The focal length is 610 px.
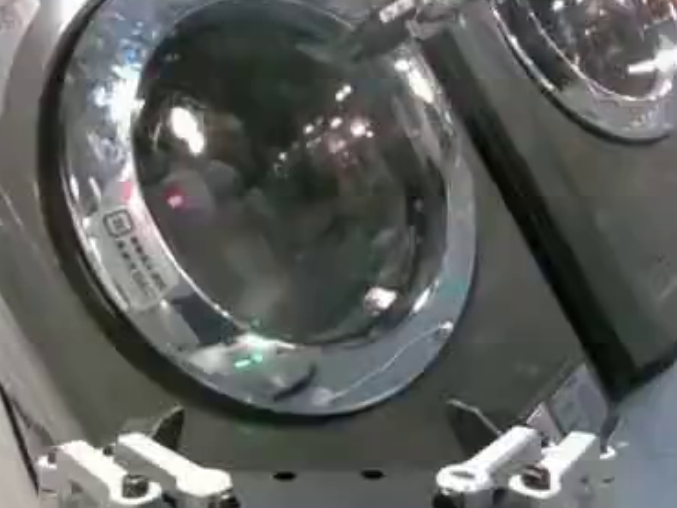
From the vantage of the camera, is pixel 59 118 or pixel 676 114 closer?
pixel 59 118

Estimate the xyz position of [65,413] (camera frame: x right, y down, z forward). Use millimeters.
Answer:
(-259, 151, 548)

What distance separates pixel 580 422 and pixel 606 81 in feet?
1.915

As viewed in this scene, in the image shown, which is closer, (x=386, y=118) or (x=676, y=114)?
(x=386, y=118)

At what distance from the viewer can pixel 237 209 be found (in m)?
0.713

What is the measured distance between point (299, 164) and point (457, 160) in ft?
0.674

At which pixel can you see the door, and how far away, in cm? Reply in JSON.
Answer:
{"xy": [274, 171], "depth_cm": 74.4}

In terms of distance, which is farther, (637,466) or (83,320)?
(637,466)

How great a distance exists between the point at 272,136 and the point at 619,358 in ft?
2.053

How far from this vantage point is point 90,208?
0.542m

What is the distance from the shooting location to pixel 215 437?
596mm

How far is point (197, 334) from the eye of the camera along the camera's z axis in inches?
23.06

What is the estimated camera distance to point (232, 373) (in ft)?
1.971

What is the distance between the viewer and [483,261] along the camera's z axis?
847 millimetres

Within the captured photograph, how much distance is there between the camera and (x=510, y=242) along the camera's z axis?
88.1 cm

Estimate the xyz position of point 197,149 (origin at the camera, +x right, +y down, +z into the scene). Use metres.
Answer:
(-0.166, -0.122, 0.699)

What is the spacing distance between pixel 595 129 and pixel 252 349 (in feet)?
2.278

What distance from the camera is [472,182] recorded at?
802 millimetres
